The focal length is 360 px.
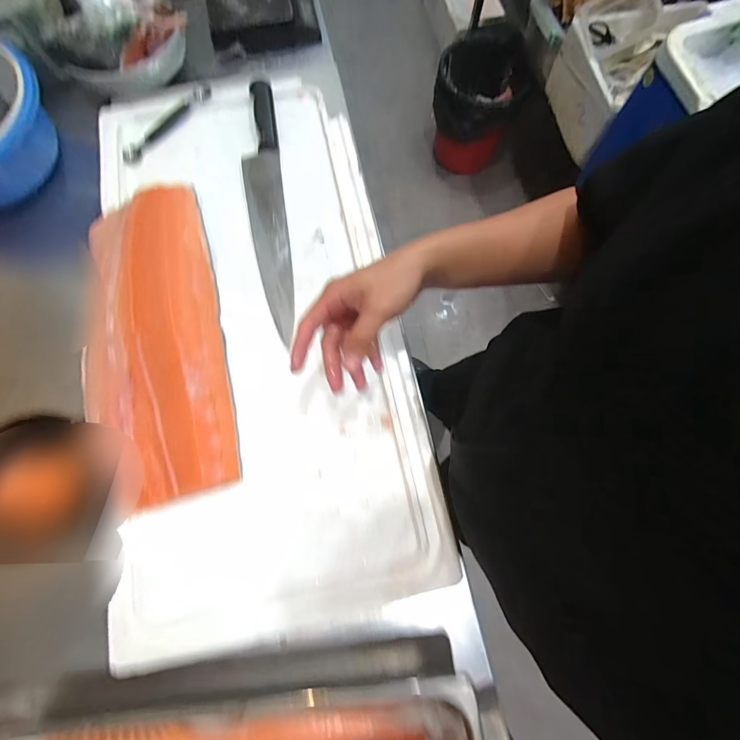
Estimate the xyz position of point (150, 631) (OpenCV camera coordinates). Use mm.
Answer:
(-234, 279, 382)

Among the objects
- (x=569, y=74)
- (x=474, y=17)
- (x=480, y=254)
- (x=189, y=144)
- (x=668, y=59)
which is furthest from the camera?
(x=474, y=17)

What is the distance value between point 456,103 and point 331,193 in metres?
1.241

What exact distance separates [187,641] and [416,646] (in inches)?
10.54

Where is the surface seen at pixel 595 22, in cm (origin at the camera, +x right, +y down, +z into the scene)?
(63.3, -97.7, 100.3)

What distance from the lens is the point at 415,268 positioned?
0.306 meters

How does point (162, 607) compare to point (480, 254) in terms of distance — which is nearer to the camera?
point (480, 254)

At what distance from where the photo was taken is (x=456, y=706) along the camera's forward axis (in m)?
0.363

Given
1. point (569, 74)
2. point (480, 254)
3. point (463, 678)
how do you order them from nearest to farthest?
point (480, 254), point (463, 678), point (569, 74)

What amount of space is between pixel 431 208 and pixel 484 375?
1488 mm

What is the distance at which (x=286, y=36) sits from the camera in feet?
2.196

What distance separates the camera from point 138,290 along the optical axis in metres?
0.455

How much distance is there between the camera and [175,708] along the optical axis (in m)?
0.370

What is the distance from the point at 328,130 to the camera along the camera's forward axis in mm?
561

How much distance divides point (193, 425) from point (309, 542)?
0.187m

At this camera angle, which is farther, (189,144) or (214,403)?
(189,144)

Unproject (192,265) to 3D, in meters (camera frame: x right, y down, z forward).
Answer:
(-0.242, -0.142, 0.487)

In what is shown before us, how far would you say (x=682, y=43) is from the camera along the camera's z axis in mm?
698

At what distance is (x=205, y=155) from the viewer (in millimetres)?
546

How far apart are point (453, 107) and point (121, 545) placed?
170.5 centimetres

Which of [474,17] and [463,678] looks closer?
[463,678]

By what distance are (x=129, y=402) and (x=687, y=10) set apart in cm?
169.7

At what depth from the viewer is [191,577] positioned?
0.397 metres
